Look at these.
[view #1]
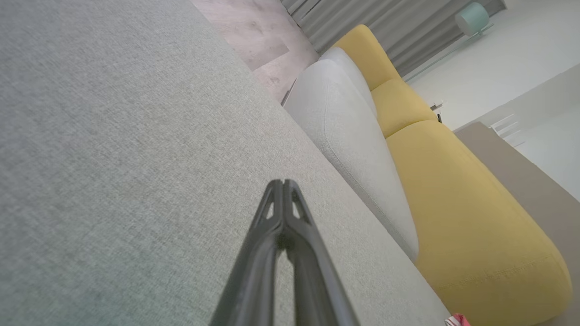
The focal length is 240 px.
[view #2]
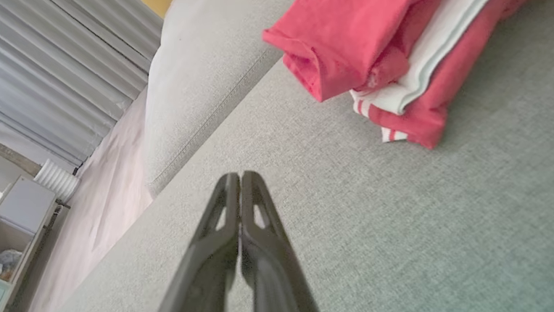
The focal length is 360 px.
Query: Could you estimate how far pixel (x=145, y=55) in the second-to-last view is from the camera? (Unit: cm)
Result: I'd say 19.1 cm.
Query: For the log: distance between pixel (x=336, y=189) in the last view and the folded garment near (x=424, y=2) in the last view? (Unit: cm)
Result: My estimate is 10.5 cm.
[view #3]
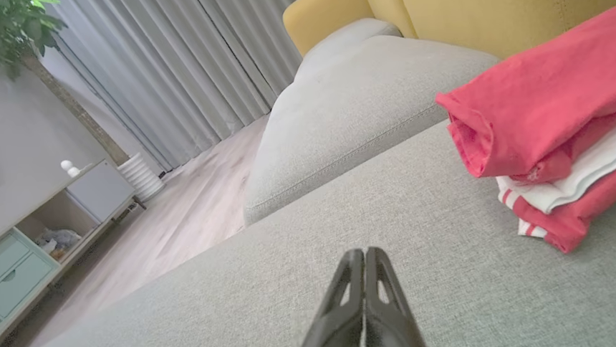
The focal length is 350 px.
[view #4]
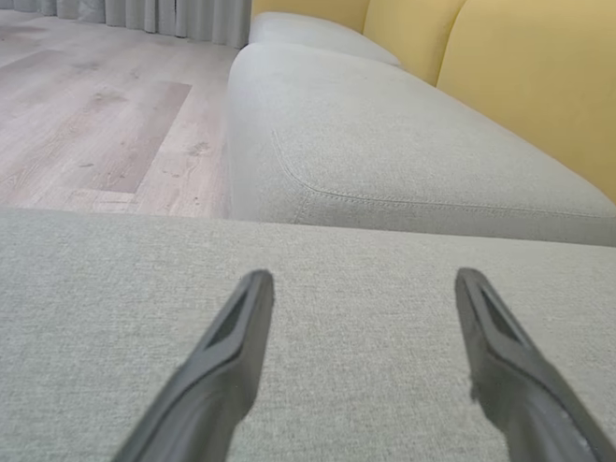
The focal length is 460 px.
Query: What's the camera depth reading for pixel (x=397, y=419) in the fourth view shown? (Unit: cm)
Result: 19.0 cm.
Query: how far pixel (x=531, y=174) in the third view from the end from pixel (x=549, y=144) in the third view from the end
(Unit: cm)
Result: Roughly 1.4 cm in a straight line.
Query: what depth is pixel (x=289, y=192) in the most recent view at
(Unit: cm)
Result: It's roughly 56.1 cm from the lens.
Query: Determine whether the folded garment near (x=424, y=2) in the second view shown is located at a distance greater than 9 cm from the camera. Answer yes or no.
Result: Yes.
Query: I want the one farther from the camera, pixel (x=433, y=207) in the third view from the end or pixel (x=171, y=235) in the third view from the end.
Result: Pixel (x=171, y=235) in the third view from the end is further.
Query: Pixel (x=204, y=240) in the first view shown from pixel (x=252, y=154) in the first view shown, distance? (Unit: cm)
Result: Estimated: 10.1 cm.
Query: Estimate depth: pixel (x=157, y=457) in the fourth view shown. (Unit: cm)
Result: It's about 6.2 cm away.
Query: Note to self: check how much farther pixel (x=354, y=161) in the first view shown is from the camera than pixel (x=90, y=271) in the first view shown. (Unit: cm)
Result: Approximately 55.2 cm.
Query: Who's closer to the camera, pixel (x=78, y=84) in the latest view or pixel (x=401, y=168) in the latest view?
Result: Pixel (x=401, y=168) in the latest view is closer to the camera.
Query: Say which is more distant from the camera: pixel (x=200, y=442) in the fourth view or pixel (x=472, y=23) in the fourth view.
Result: Probably pixel (x=472, y=23) in the fourth view.
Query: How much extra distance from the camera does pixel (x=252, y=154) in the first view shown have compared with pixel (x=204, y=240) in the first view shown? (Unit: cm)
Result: by 8.3 cm
